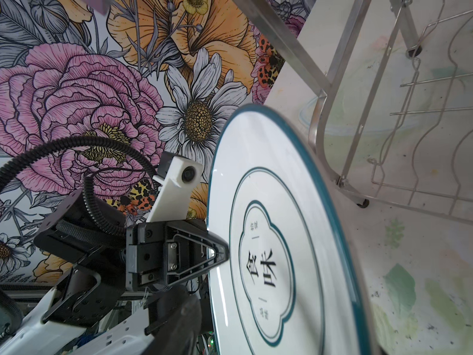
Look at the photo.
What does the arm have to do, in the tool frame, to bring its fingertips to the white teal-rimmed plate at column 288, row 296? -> It's 1.5 cm right, 2.1 cm down and 1.9 cm forward in the gripper's frame.
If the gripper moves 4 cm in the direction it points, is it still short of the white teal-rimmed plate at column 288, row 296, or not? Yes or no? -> No.
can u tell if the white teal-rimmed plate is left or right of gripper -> Confirmed: right.
